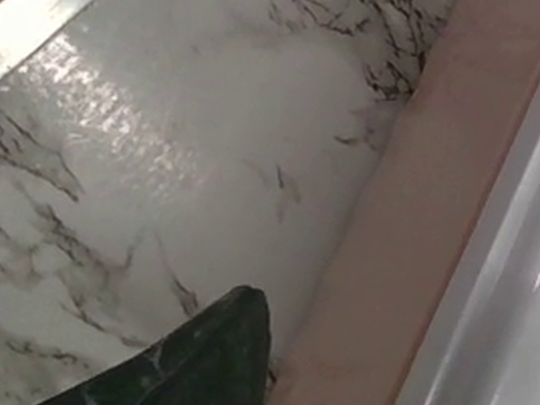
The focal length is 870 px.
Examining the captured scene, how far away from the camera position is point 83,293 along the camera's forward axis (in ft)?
0.970

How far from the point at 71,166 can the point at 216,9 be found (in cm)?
6.9

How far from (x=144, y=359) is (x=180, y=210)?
0.191 metres

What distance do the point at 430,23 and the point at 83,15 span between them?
0.394ft

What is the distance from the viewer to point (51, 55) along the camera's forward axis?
0.291 metres

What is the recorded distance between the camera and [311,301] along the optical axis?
31.5 cm

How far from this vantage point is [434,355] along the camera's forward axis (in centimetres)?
16.5

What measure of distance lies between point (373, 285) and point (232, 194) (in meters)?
0.061

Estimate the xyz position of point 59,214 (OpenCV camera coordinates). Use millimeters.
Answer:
(-63, 4, 293)

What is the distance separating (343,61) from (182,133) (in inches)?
2.44

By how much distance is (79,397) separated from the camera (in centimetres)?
10.2

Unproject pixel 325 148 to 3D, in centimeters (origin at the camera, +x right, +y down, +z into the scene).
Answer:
(2.0, -1.9, 31.3)

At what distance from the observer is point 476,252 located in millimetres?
170

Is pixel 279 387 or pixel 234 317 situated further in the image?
pixel 279 387

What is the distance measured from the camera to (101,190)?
11.64 inches

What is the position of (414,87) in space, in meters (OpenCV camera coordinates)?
(0.054, -0.043, 0.323)

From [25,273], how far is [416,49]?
6.00 inches

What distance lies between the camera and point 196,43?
301 millimetres

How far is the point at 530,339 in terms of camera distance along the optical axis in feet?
0.535
